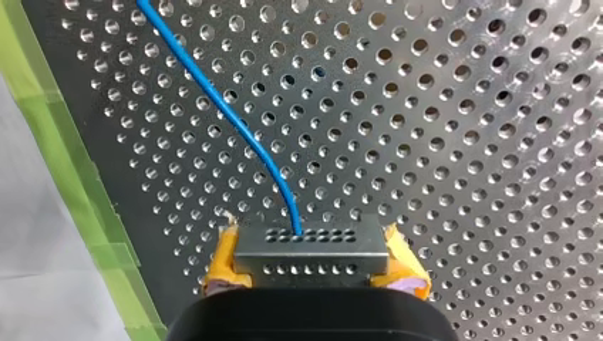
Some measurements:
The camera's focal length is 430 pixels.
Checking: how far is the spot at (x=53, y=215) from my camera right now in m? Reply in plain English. About 0.358 meters from the camera.
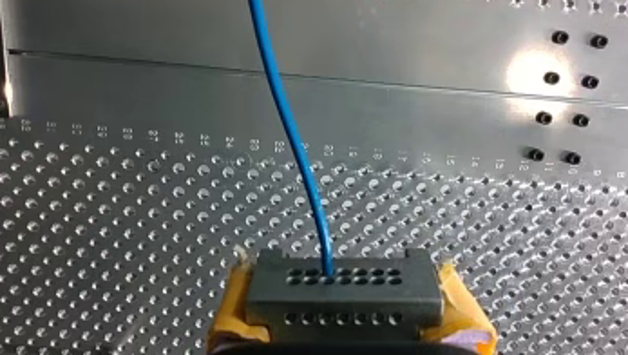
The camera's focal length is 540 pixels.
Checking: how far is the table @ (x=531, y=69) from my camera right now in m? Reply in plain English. About 0.420 meters from the camera.
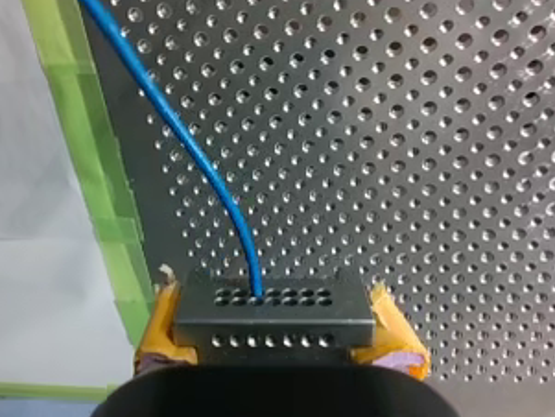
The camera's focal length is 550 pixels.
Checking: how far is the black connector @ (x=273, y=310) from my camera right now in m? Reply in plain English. About 0.123 meters from the camera.
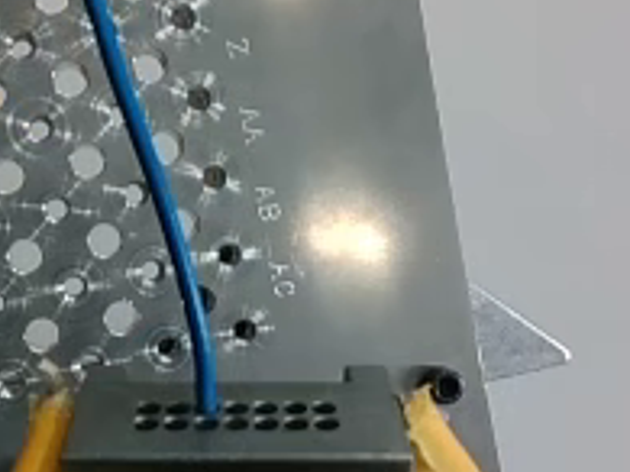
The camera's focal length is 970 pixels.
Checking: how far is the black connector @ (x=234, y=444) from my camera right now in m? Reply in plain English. About 0.118 meters from the camera.
